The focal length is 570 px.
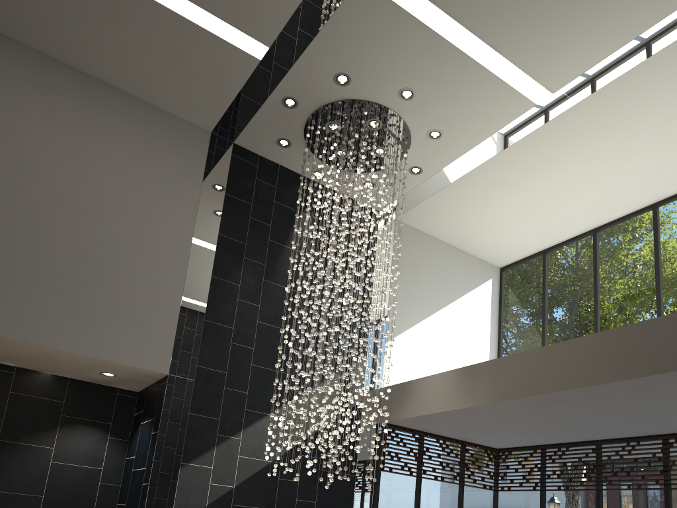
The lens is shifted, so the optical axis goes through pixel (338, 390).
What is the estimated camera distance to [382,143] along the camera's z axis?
6.95m

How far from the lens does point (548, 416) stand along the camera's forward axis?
6.49 metres

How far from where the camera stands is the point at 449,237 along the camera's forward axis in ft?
29.3

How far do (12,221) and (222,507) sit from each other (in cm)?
365

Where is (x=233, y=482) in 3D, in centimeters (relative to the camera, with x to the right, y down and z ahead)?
(-120, 105, 654)

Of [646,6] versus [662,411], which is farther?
[662,411]

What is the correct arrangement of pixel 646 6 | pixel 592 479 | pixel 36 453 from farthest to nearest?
pixel 592 479
pixel 36 453
pixel 646 6

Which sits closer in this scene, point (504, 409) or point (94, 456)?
point (504, 409)

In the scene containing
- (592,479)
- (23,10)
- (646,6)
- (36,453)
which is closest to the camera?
(646,6)

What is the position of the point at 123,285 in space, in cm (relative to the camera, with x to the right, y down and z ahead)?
(-234, -115, 619)

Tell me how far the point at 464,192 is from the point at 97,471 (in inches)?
236

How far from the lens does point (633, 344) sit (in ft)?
16.2

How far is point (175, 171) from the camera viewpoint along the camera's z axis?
22.1ft

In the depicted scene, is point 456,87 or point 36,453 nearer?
point 456,87

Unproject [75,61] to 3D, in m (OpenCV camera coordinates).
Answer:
(-2.85, -3.57, 6.17)

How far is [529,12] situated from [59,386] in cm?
632

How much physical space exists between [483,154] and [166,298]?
4190mm

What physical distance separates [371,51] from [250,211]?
2387 mm

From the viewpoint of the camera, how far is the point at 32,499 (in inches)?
258

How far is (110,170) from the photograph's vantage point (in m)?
6.31

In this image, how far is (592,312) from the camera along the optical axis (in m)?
8.06

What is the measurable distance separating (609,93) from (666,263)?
2.45m

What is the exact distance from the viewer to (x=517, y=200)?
7.82 m
